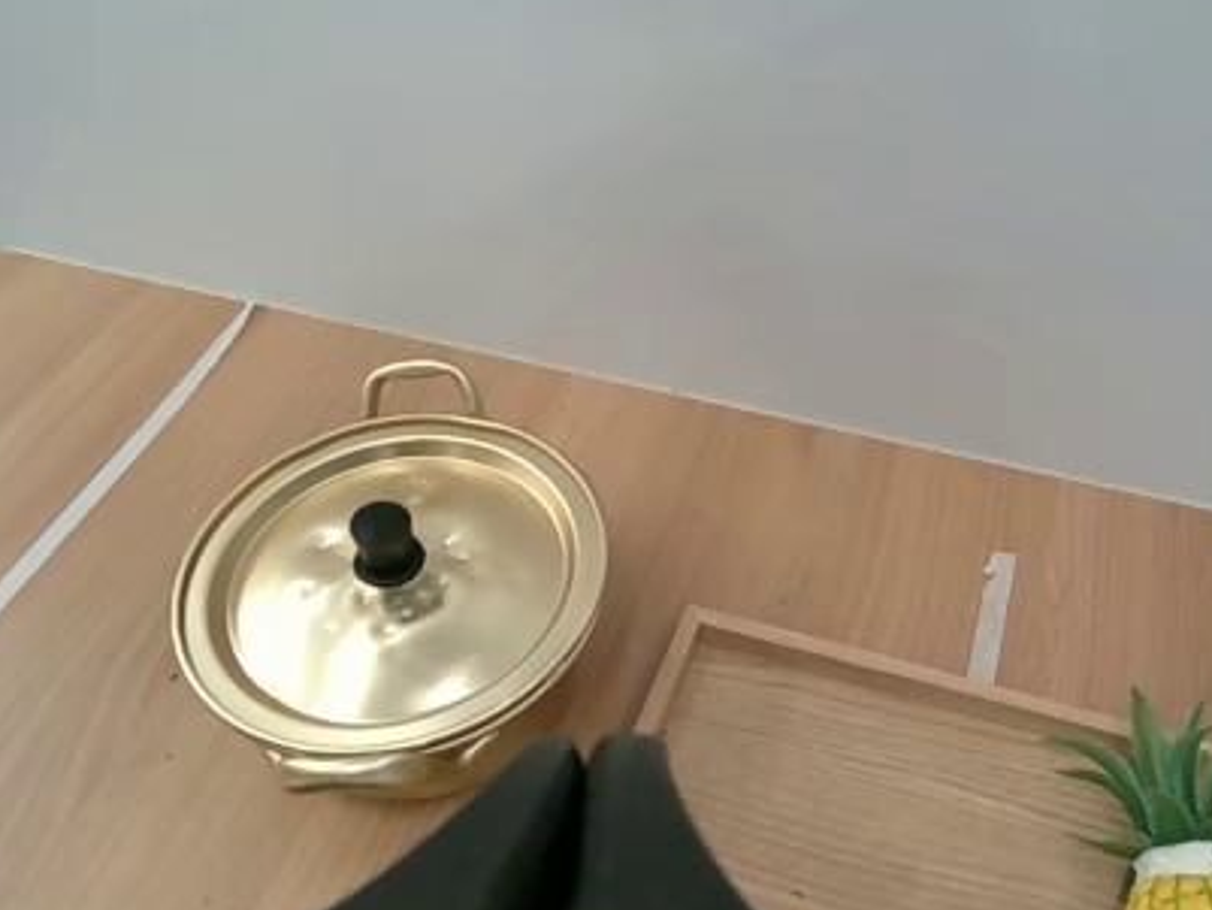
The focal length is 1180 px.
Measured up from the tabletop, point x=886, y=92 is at 7.8 inches.
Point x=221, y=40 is 6.8 inches above the tabletop.
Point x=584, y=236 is 3.7 inches above the tabletop.
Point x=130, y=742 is 0.0 inches above the tabletop.
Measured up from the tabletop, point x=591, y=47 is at 7.8 inches.
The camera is 17.3 inches above the tabletop.
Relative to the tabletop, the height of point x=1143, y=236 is 5.9 inches.
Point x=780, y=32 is 8.5 inches above the tabletop.
